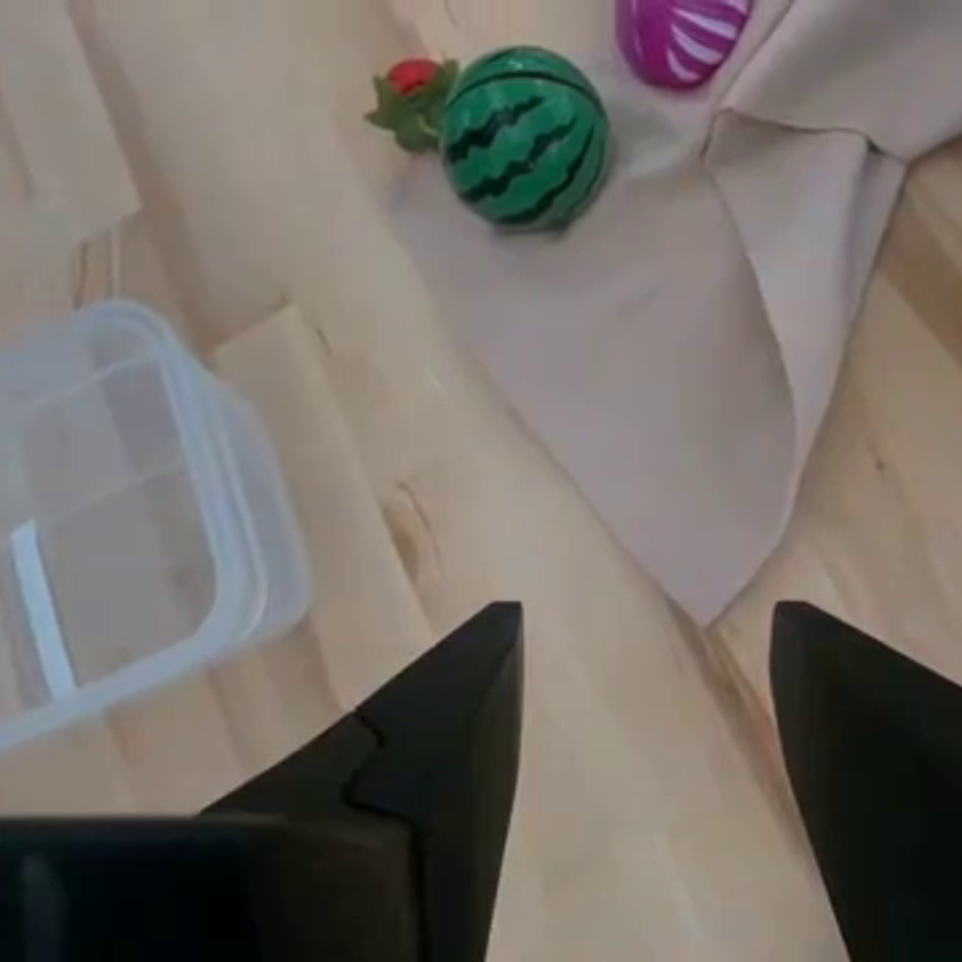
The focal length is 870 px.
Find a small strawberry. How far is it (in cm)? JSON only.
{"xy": [415, 84], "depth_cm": 33.7}
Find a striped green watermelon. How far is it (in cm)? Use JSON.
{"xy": [522, 116], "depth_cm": 29.2}
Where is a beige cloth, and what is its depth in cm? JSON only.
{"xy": [653, 324], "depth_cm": 32.8}
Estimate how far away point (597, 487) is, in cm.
32.2
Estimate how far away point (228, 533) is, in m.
0.265
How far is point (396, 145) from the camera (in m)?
0.367
